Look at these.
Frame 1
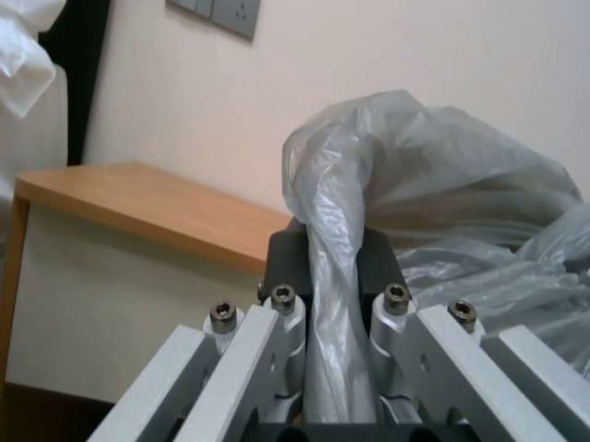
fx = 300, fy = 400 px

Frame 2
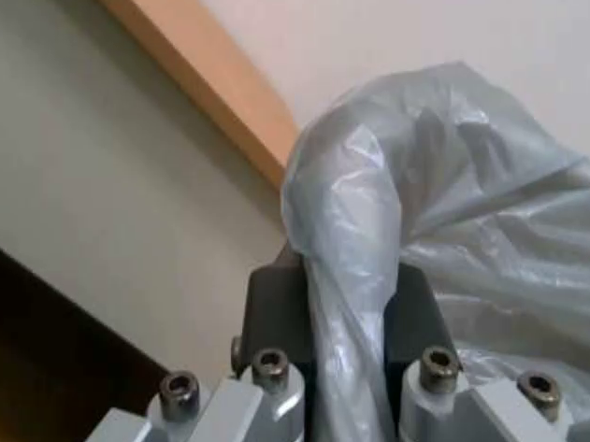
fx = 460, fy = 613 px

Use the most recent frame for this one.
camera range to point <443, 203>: 13.6 centimetres.
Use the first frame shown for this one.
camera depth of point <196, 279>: 29.1 centimetres.
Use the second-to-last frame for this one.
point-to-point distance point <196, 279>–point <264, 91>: 37.7 centimetres.
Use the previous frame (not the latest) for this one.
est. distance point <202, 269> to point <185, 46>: 39.9 centimetres.
